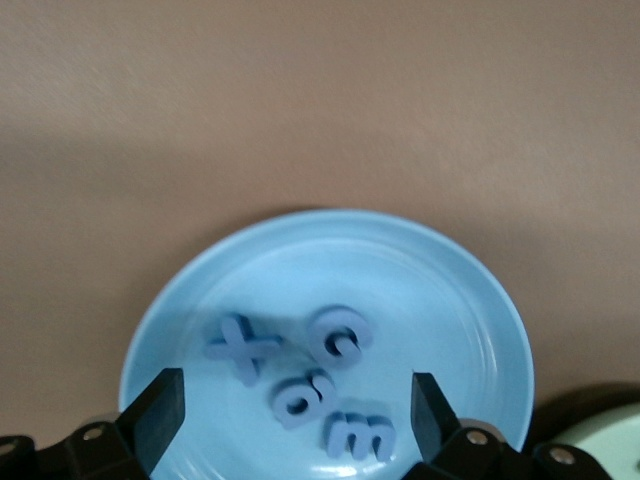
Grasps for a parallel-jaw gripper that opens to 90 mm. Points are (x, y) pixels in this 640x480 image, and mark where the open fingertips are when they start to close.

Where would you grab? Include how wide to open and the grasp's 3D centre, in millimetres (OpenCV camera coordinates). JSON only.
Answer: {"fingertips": [[236, 427], [376, 368]], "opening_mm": 79, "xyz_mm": [-9, 80, 202]}

